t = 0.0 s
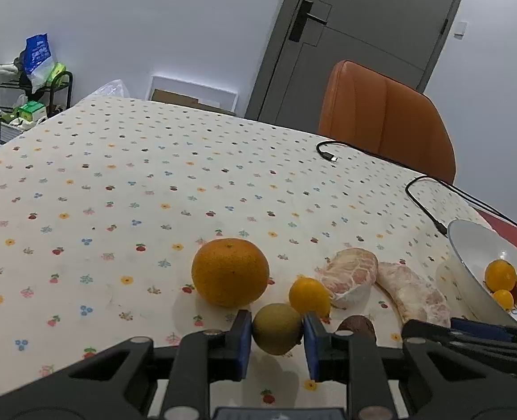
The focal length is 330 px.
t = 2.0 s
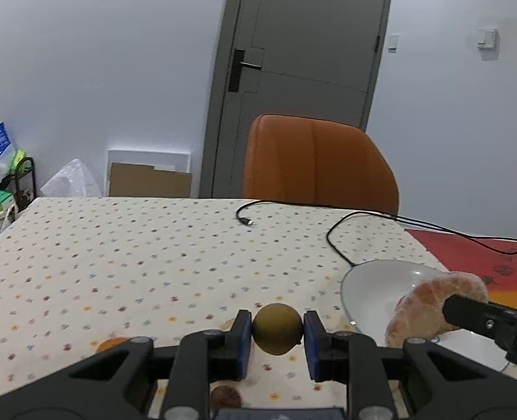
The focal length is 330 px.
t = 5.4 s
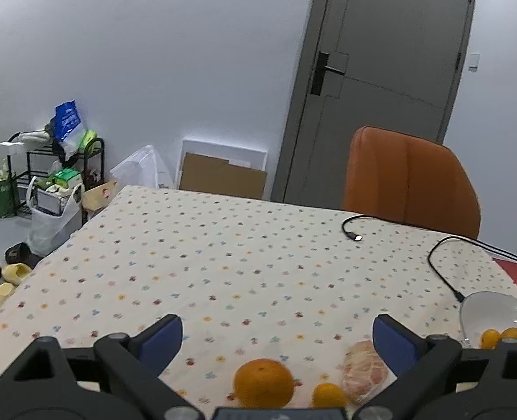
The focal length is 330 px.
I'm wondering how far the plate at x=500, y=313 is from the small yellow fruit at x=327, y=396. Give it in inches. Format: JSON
{"value_in": 11.3}
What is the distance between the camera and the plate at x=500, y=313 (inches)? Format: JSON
{"value_in": 12.9}
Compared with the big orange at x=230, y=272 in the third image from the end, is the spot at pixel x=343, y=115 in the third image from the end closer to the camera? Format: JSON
{"value": false}
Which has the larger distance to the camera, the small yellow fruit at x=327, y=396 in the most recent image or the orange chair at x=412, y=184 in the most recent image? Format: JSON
{"value": "orange chair"}
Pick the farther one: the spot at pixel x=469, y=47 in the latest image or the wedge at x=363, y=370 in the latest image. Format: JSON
{"value": "spot at pixel x=469, y=47 in the latest image"}
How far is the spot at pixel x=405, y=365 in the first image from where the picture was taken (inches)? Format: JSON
{"value_in": 3.3}
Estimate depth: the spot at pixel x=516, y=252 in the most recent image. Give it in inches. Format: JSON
{"value_in": 38.7}
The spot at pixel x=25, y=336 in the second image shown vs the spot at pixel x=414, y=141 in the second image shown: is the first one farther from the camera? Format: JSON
{"value": false}
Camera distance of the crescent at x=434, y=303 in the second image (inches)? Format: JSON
{"value_in": 7.6}
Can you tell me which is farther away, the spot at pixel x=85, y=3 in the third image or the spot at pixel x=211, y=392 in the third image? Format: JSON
{"value": "spot at pixel x=85, y=3 in the third image"}
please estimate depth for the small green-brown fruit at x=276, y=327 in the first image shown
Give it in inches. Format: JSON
{"value_in": 5.4}
